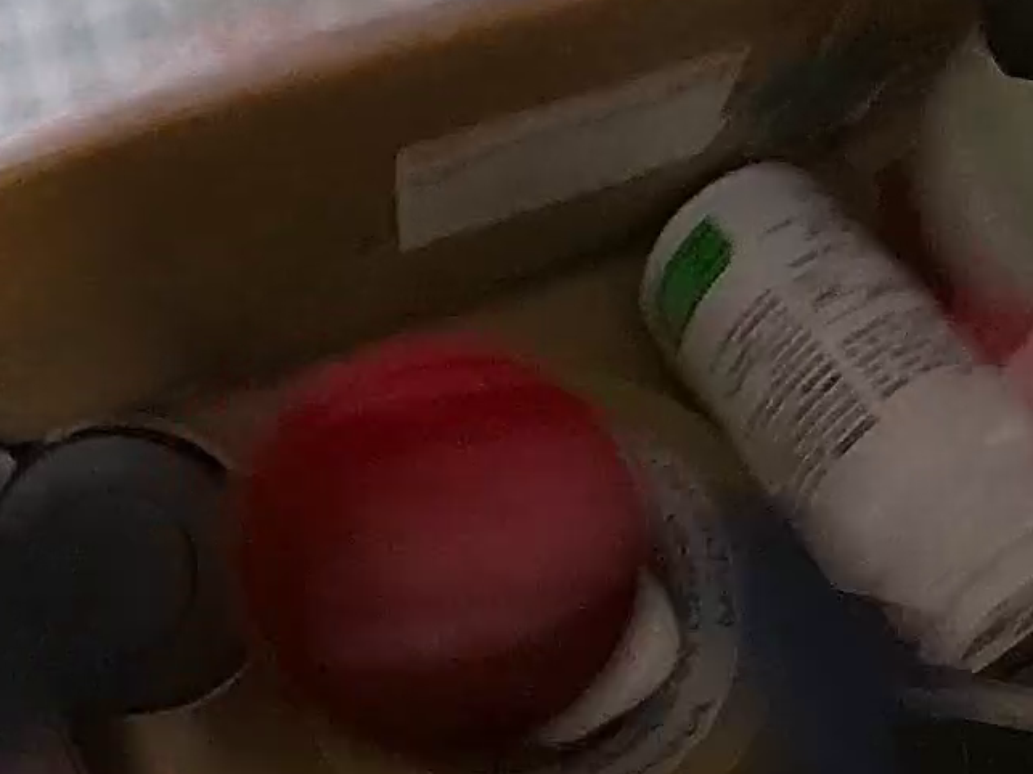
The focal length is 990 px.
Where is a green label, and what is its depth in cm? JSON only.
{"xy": [696, 264], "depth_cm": 18.5}
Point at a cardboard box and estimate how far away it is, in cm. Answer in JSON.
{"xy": [500, 154], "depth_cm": 15.7}
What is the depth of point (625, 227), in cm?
20.0
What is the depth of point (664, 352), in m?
0.20
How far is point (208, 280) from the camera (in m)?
0.16
